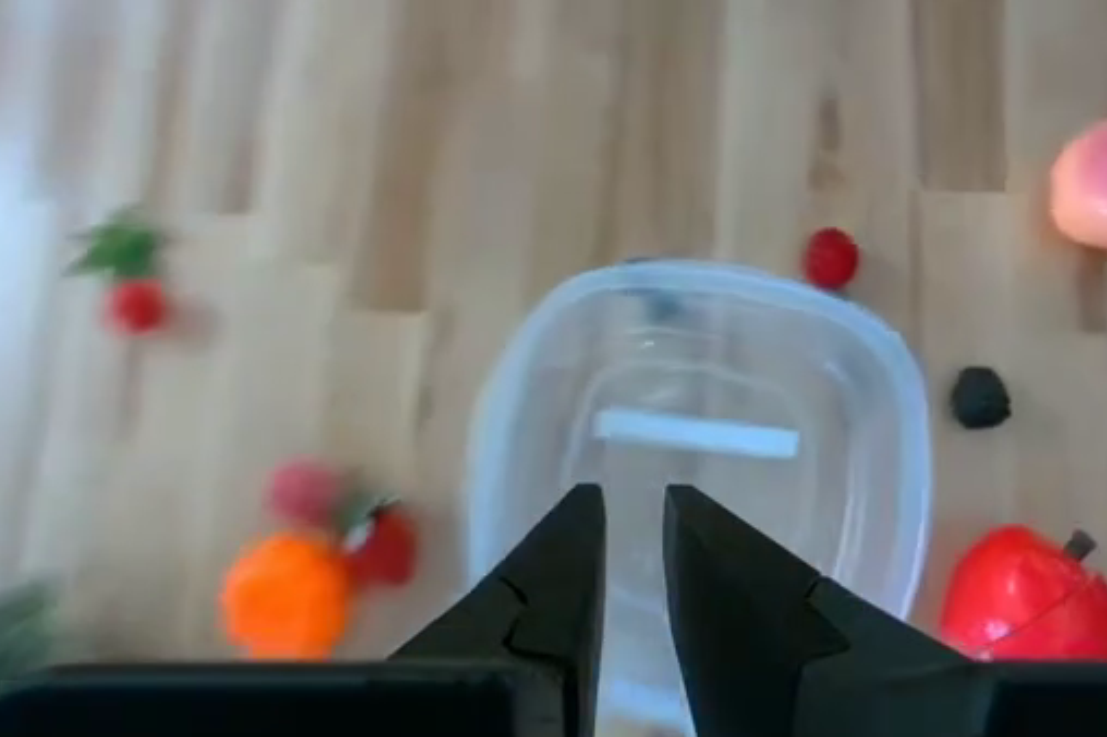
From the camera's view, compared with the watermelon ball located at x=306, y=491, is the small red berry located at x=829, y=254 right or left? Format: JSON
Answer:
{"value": "right"}
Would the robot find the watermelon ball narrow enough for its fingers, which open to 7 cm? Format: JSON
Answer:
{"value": true}
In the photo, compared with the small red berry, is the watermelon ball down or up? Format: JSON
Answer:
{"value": "down"}
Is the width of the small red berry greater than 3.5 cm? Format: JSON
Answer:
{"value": false}
